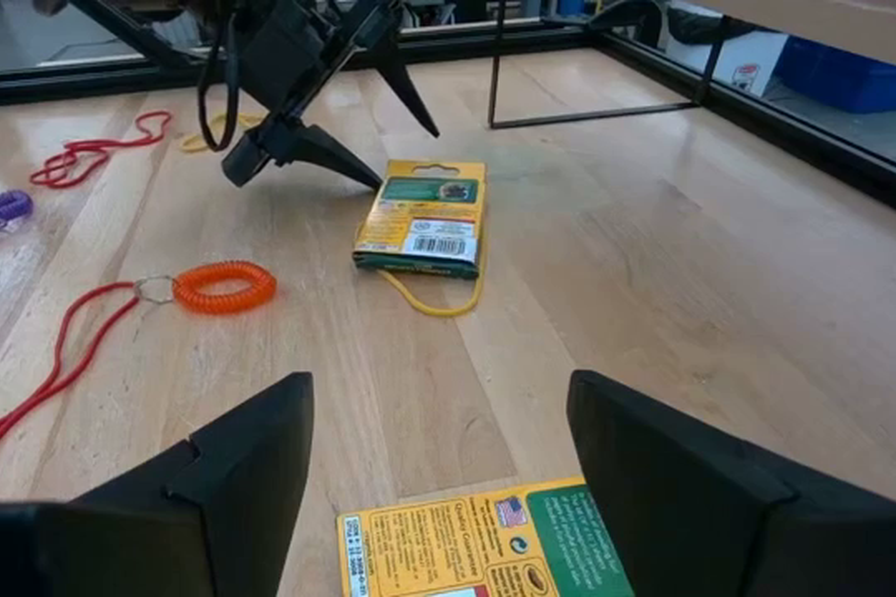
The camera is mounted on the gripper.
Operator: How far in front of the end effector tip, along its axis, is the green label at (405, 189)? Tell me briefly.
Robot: Something like 27.5 centimeters.
